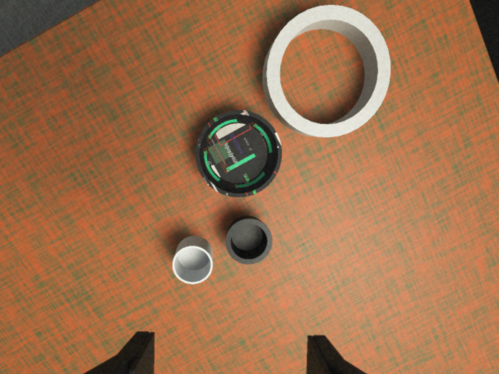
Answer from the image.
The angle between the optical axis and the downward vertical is 11 degrees.
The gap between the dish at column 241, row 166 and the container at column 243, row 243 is 2 centimeters.
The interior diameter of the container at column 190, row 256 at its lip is 3 centimeters.
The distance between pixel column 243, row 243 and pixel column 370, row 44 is 19 centimeters.
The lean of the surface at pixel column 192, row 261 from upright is 90 degrees.
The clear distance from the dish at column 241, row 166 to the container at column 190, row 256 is 4 centimeters.
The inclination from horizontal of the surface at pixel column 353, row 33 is 90 degrees.
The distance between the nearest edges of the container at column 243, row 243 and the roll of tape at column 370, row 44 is 8 centimeters.
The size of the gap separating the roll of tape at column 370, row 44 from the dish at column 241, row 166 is 1 centimeter.
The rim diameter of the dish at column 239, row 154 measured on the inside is 6 centimeters.
